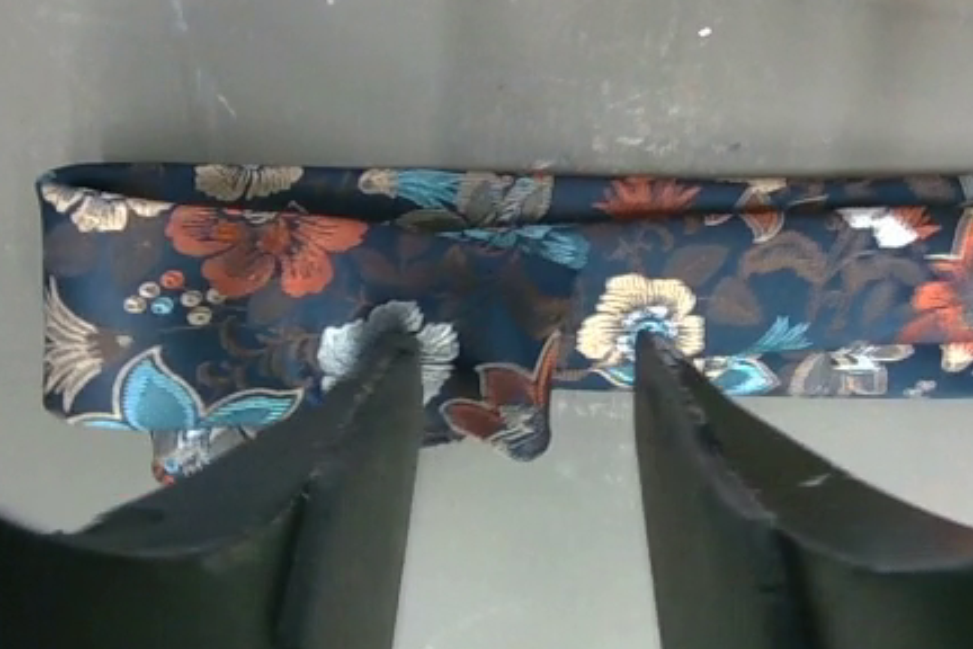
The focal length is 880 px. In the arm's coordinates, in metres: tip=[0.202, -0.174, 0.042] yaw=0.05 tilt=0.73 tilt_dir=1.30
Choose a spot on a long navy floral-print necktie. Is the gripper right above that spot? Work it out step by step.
Long navy floral-print necktie: at (215, 291)
Spot straight below the gripper: (524, 355)
Offset right in the image ≈ -0.048 m
Offset up in the image ≈ 0.014 m
Image right, in the arm's axes = (cos(yaw), sin(yaw)) = (cos(0.05), sin(0.05)) = (0.999, 0.050)
Image up, in the arm's axes = (-sin(yaw), cos(yaw)) = (-0.050, 0.999)
Move = offset right × image right + offset up × image up = -0.048 × (0.999, 0.050) + 0.014 × (-0.050, 0.999) = (-0.049, 0.012) m
New position = tip + move = (0.202, -0.174) + (-0.049, 0.012) = (0.153, -0.162) m
Length of the move = √((-0.049)² + 0.012²) = 0.050 m
Lined up (within 0.02 m)? 0.050 ≥ 0.02, so no
